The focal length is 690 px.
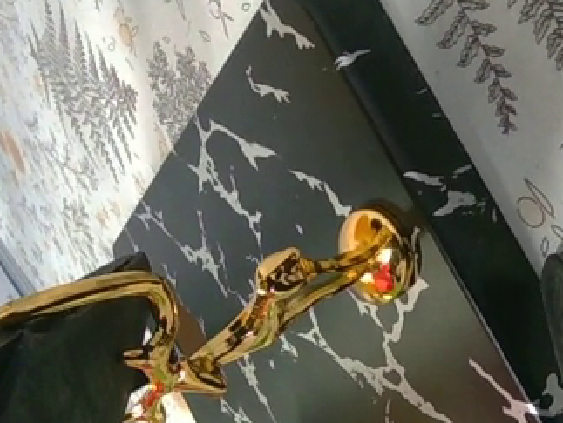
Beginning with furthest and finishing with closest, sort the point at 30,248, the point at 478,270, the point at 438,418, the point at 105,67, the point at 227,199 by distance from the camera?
the point at 30,248, the point at 105,67, the point at 227,199, the point at 438,418, the point at 478,270

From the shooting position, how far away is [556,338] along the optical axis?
134 millimetres

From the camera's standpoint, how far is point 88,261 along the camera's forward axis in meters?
0.533

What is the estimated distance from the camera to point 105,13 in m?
0.312

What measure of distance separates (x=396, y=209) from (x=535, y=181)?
32 millimetres

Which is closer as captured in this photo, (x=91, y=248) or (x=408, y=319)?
(x=408, y=319)

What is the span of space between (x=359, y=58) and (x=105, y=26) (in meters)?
0.195

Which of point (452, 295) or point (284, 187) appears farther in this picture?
point (284, 187)

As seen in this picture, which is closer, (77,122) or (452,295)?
(452,295)

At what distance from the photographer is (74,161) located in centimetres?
45.6

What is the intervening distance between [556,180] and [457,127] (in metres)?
0.028

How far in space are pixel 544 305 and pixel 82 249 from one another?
440mm

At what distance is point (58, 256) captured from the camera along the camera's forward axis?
62.4 centimetres

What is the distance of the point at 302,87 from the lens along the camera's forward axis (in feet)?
0.550

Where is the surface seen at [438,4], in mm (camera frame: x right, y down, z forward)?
(35, -46, 148)

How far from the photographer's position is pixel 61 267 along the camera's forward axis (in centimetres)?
62.8

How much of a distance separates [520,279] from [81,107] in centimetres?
30.5

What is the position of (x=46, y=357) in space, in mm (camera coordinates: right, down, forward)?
(-33, 20, 101)

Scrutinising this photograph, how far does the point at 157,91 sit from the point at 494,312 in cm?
19.3

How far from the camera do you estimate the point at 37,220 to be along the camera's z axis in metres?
0.636

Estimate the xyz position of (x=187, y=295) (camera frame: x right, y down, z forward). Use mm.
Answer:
(-36, 33, 278)

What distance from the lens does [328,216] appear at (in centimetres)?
17.8

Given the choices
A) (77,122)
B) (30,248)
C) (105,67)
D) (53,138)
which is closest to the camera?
(105,67)
